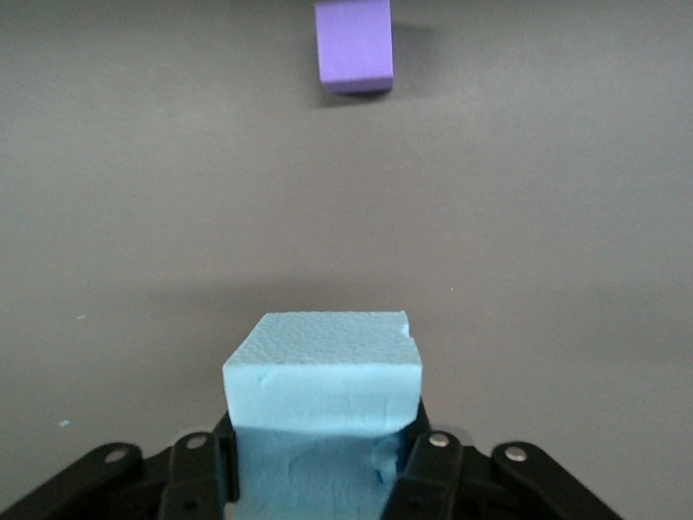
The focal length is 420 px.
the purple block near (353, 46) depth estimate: 13.4 inches
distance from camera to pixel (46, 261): 18.9 inches
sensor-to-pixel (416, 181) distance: 16.4 inches
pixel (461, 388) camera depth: 18.0 inches
